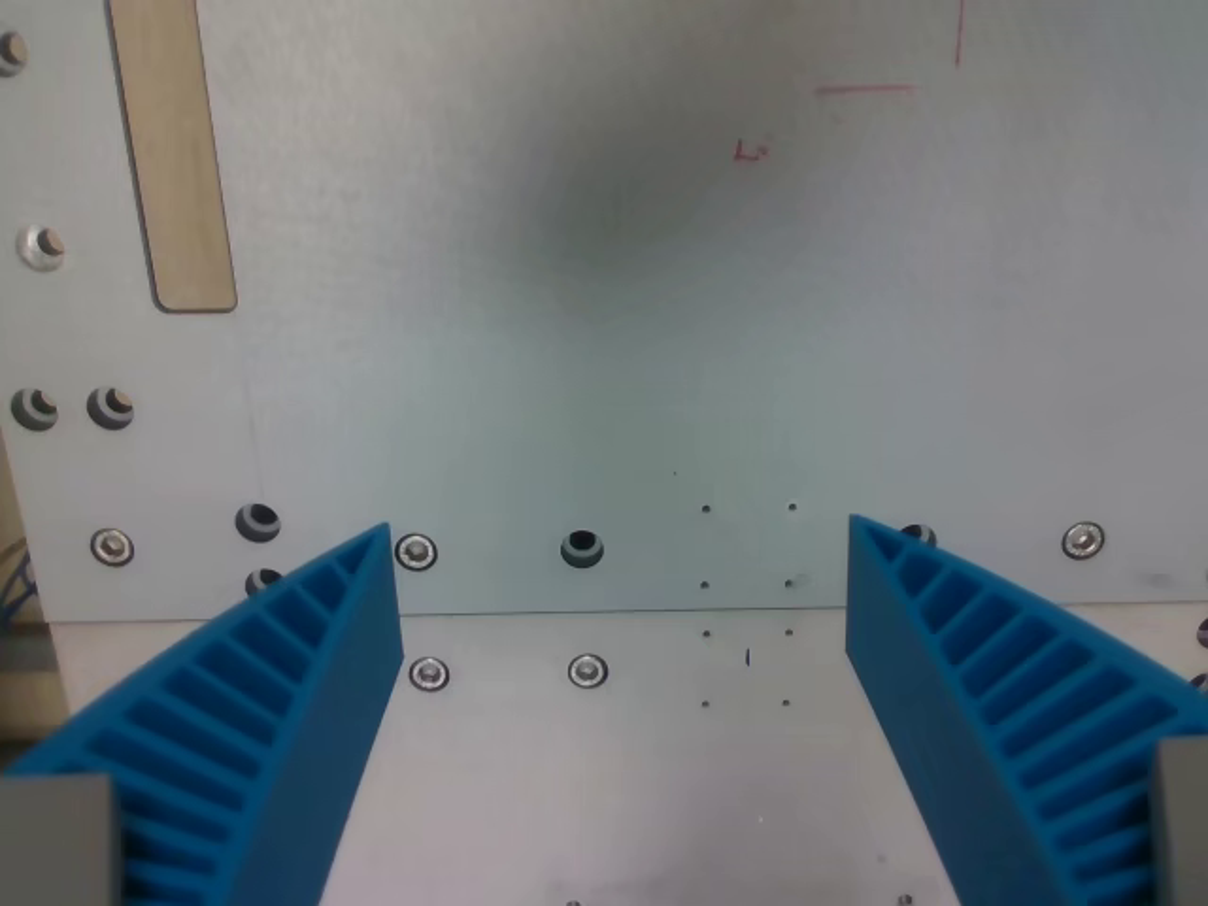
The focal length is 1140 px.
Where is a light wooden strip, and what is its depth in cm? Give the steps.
Pixel: (176, 151)
Edges: (132, 161), (216, 149)
Size in pixels = √((216 - 132)² + (161 - 149)²) = 85 px
Real size ≈ 3.1 cm
Depth = focal length · real size / size in pixels = 1140 · 3.1 / 85 = 41.6 cm
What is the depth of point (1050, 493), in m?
0.475
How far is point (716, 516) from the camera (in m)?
0.476
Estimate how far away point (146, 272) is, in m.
0.435
